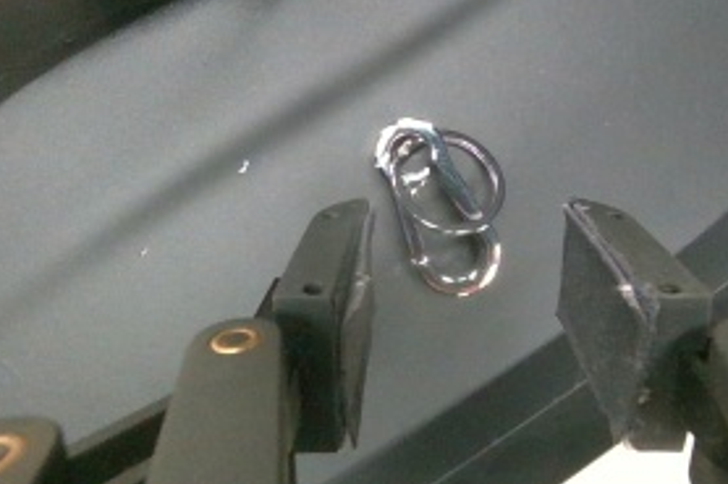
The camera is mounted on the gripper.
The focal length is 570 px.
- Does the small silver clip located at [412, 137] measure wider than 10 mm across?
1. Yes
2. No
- 1
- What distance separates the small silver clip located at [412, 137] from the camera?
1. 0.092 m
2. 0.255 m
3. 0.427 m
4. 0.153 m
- 4
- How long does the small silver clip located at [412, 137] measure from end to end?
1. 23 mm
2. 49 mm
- 2
